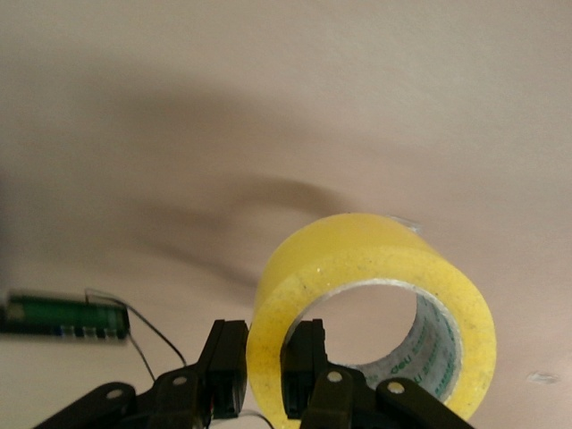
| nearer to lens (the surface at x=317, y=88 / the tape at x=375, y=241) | the tape at x=375, y=241 |
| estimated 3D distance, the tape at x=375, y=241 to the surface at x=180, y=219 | 17.9 cm |
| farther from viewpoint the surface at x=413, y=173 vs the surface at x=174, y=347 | the surface at x=174, y=347 |
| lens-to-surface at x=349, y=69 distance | 23.2 cm |
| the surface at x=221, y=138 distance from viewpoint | 24.6 cm |
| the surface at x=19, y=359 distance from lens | 31.5 cm |
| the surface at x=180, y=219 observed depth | 26.8 cm |
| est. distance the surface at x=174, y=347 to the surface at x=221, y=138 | 19.7 cm |
